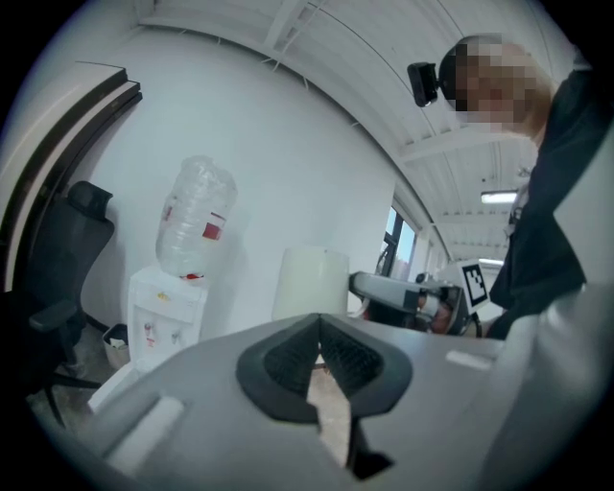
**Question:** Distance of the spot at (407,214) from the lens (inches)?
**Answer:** Roughly 96.2 in.

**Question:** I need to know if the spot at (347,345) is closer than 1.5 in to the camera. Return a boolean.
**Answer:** false

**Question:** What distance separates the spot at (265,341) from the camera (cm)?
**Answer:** About 6.7 cm.

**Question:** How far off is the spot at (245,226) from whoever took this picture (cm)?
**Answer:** Depth: 90.0 cm.

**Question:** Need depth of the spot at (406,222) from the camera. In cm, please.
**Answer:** Looks like 251.6 cm.

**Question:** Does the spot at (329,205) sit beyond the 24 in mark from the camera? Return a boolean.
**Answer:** true

